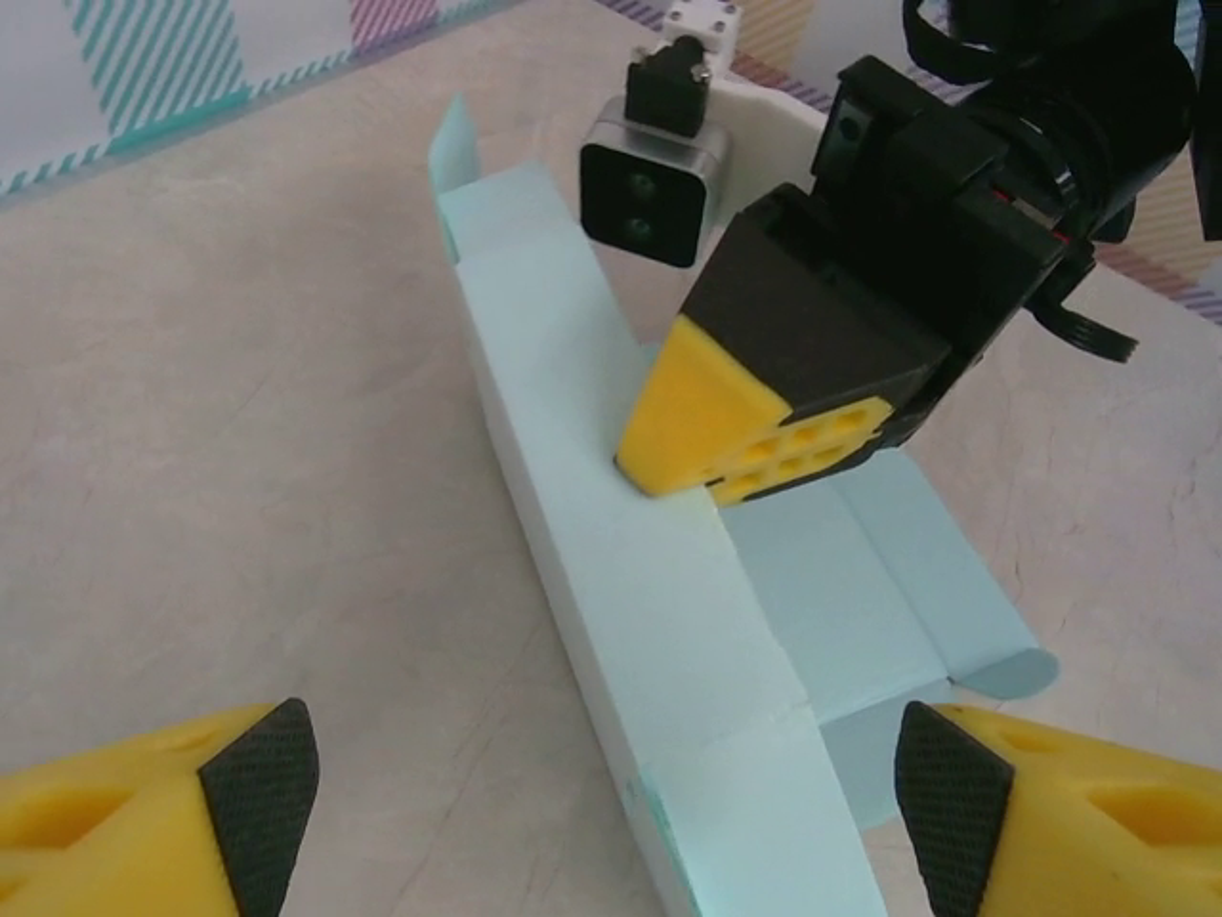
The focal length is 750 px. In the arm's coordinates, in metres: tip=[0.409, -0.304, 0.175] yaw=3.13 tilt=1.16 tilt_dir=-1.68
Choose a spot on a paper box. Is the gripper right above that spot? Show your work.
Paper box: pixel (650, 574)
Going straight down, the gripper lands: below the picture
Gap right in the picture ≈ 0.021 m
Gap up in the picture ≈ 0.055 m
Picture right, in the arm's axes = (cos(yaw), sin(yaw)) = (cos(3.13), sin(3.13)) = (-1.000, 0.012)
Picture up, in the arm's axes = (-sin(yaw), cos(yaw)) = (-0.012, -1.000)
Move = gap right * picture right + gap up * picture up = 0.021 * (-1.000, 0.012) + 0.055 * (-0.012, -1.000) = (-0.022, -0.055) m
Target = tip + move = (0.409, -0.304) + (-0.022, -0.055) = (0.387, -0.359) m
Length of the move = sqrt((-0.022)^2 + (-0.055)^2) = 0.059 m
Lined up (within 0.02 m)? 0.059 >= 0.02, so no
